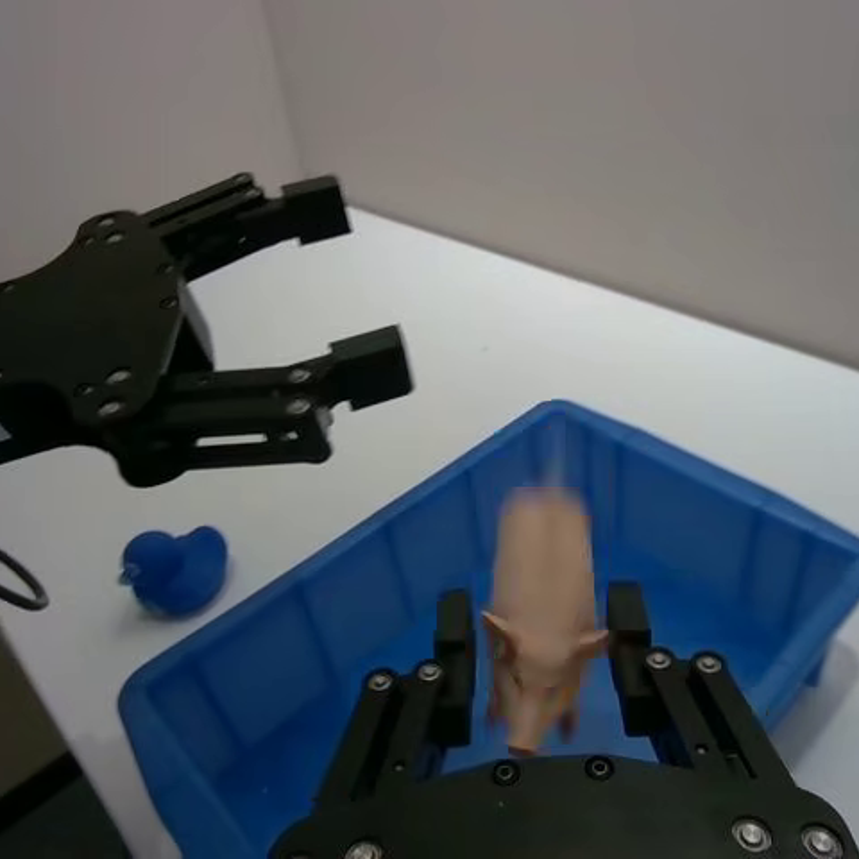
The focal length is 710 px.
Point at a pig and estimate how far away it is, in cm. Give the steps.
Position in the image: (541, 600)
Opposite edges: (486, 624), (596, 616)
Size in the image = √((596 - 486)² + (624 - 616)²) = 110 px
True size ≈ 2.6 cm
Distance from the camera = focal length × true size / size in the image = 710 × 2.6 / 110 = 16.8 cm
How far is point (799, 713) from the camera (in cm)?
29.9
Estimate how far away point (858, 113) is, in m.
0.425
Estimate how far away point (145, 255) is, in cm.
19.5
